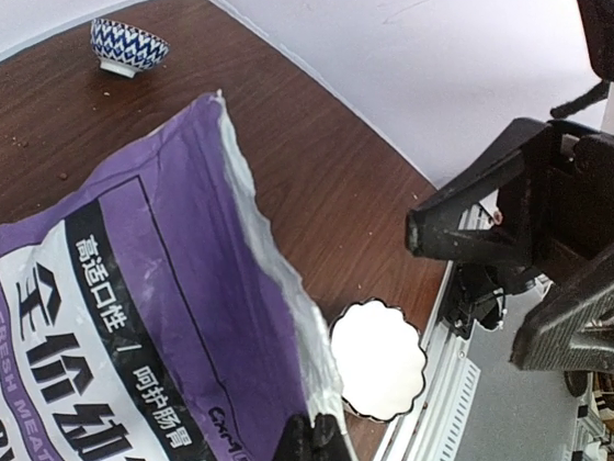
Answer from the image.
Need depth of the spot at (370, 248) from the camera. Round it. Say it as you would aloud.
Fifty-one centimetres
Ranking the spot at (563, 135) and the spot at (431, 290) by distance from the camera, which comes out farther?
The spot at (431, 290)
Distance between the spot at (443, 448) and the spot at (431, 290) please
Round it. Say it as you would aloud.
Twenty-three centimetres
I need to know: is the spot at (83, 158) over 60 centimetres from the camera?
No
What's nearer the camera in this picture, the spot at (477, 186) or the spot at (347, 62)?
The spot at (477, 186)
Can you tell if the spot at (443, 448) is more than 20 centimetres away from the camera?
Yes
